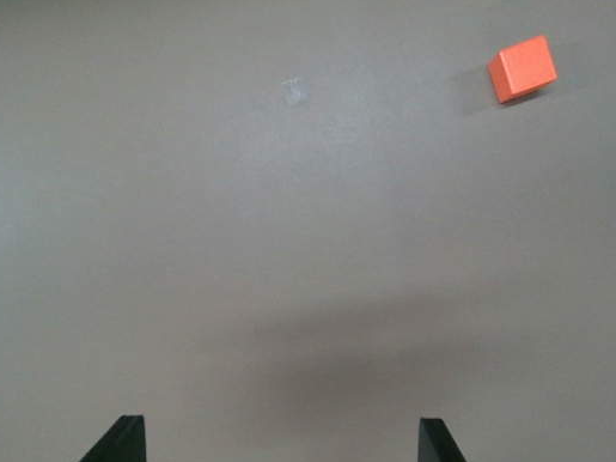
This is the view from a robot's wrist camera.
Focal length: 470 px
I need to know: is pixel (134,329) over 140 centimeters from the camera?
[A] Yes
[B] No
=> B
